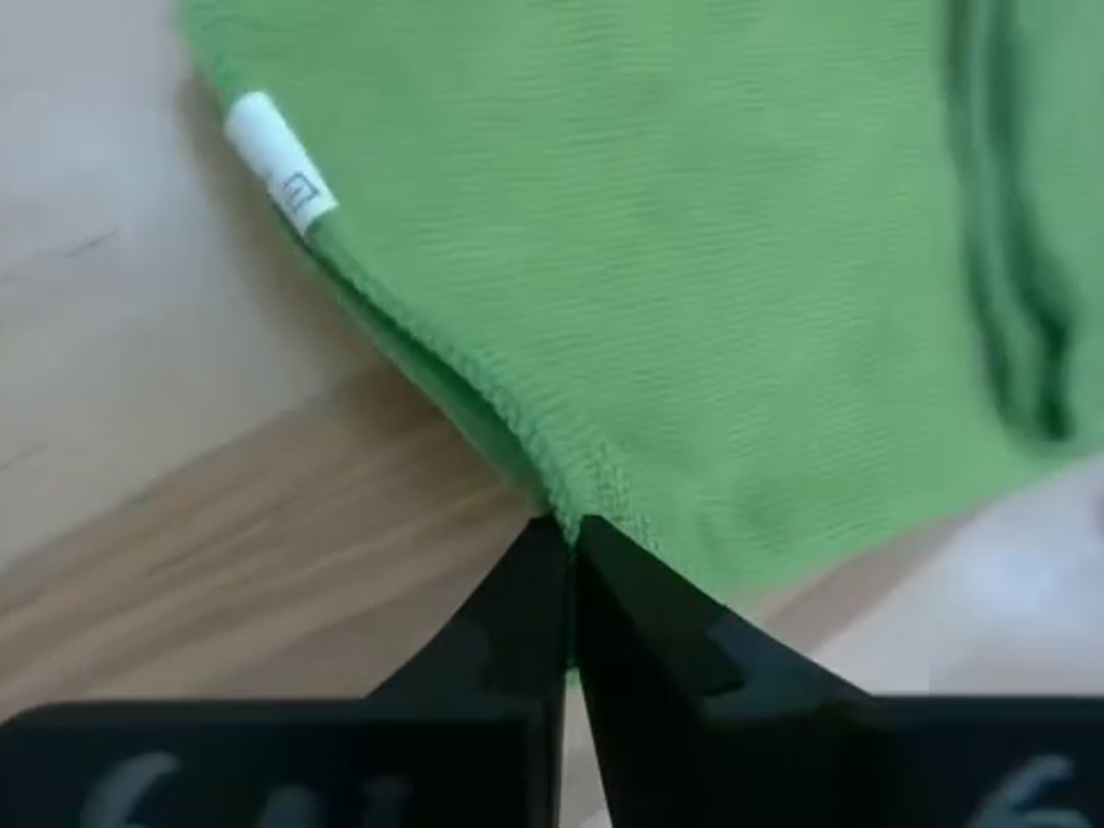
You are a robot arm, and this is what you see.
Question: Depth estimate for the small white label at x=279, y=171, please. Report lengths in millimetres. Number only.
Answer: 122

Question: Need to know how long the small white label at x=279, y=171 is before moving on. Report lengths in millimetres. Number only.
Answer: 23

